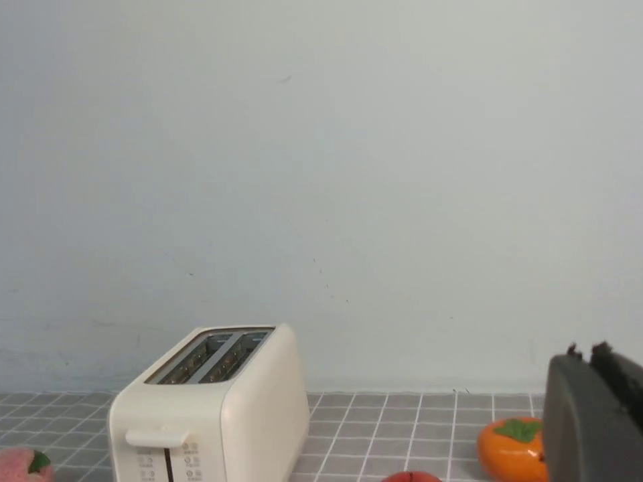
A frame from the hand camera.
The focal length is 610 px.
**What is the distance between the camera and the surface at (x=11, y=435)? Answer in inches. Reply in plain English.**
The surface at (x=11, y=435) is at a depth of 35.0 inches.

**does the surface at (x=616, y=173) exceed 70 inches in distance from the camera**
Nope

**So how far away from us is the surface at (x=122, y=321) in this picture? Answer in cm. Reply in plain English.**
The range from the camera to the surface at (x=122, y=321) is 95.4 centimetres.

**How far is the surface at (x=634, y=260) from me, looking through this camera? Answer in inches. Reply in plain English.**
Seen from the camera, the surface at (x=634, y=260) lies at a depth of 29.5 inches.

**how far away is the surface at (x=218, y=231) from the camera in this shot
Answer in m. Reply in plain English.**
From the lens, the surface at (x=218, y=231) is about 0.878 metres away.

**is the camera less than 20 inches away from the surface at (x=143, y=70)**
Nope

